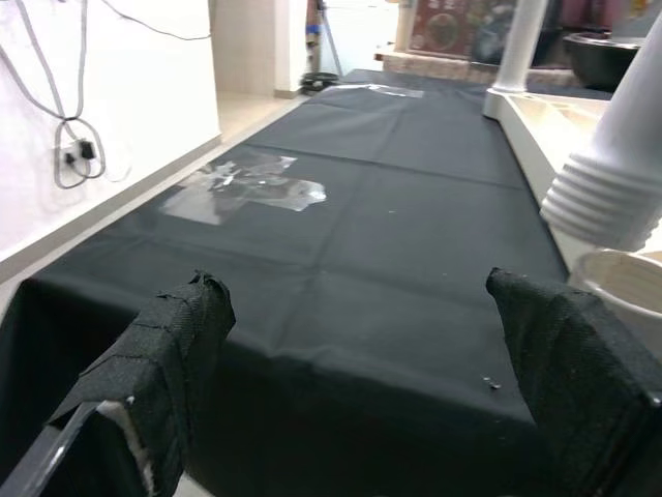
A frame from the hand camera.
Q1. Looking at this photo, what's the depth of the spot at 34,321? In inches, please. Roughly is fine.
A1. 9 inches

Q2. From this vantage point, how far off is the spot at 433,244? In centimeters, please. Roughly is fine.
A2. 30 centimeters

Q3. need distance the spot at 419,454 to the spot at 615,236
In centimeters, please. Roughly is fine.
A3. 13 centimeters

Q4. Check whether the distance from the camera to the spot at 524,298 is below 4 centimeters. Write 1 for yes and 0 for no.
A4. 0

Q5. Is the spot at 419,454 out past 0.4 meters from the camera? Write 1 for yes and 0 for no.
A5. 0

